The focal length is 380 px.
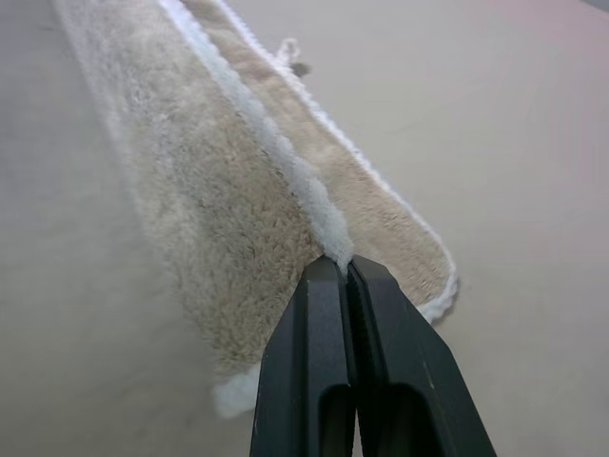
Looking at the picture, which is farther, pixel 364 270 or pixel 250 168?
pixel 250 168

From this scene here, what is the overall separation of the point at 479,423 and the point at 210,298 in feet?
0.276

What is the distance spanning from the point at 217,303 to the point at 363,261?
0.053m

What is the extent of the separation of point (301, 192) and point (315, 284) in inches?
1.27

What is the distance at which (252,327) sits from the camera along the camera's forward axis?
109 mm

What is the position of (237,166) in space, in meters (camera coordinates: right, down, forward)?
(-0.019, -0.020, 0.115)

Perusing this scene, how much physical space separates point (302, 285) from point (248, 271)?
3.7 cm

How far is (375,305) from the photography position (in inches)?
2.73

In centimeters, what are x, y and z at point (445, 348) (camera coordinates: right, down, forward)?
(2.6, 2.1, 6.5)

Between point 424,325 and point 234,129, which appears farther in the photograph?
point 234,129

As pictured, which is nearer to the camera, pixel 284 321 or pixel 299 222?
pixel 284 321

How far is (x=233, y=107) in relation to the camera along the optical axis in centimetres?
12.3

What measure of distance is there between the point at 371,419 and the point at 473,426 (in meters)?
0.016

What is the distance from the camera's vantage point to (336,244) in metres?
0.090

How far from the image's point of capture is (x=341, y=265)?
0.284 feet

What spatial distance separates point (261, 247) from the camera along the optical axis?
0.352 ft

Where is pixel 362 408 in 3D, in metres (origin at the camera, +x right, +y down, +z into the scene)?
(0.011, 0.031, 0.065)

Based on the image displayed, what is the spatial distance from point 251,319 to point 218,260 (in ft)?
0.072

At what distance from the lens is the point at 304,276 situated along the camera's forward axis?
0.262ft

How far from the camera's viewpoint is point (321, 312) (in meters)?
0.068

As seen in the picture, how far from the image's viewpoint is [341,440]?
0.198ft
